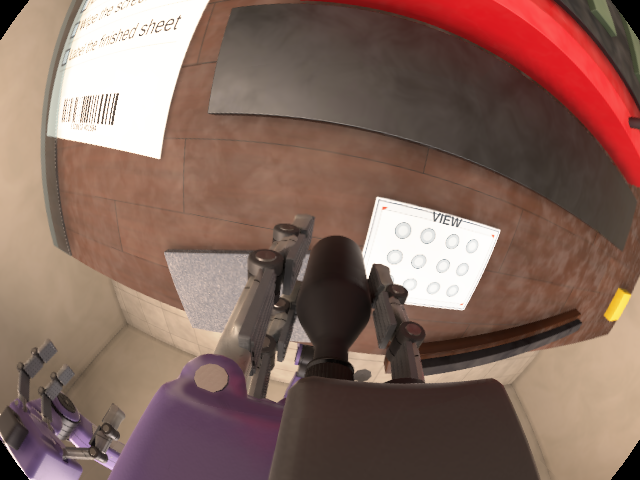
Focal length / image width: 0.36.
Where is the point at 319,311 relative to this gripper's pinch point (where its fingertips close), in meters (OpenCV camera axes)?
(-0.013, 0.010, -0.029)

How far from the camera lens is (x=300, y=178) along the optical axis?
291 millimetres

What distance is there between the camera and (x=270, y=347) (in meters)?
0.110

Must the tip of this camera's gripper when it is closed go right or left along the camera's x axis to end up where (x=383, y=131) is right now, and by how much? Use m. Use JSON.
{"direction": "right", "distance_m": 0.062}

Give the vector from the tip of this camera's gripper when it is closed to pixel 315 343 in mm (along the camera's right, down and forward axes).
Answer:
(-15, 26, -38)

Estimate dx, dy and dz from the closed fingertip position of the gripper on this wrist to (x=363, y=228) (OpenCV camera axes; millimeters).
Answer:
(48, -45, 159)

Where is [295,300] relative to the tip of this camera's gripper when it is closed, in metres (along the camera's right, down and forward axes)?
(-0.029, 0.013, 0.002)

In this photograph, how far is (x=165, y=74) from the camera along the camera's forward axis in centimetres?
23.3

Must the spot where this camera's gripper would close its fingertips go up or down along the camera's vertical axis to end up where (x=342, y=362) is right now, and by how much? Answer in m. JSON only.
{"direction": "down", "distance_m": 0.027}

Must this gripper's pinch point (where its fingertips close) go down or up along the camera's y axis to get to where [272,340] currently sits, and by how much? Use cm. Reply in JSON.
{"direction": "down", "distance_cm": 2.6}

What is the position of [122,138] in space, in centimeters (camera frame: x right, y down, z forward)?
(-36.3, -18.6, 27.5)

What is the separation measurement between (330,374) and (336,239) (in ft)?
0.397

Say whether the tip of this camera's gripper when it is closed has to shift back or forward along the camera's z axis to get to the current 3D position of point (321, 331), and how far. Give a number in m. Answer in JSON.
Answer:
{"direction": "back", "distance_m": 0.037}

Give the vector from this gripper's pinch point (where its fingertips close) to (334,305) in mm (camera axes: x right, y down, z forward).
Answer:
(-4, 7, -29)

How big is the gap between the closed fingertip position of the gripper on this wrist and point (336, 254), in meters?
0.023

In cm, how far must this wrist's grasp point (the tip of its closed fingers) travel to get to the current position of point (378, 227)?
17.1

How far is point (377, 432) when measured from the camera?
1.6 cm

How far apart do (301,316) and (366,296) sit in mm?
41

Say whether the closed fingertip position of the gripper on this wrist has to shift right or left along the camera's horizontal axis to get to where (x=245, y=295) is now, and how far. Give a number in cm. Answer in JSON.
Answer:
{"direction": "left", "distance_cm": 3.8}

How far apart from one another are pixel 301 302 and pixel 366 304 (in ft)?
0.129
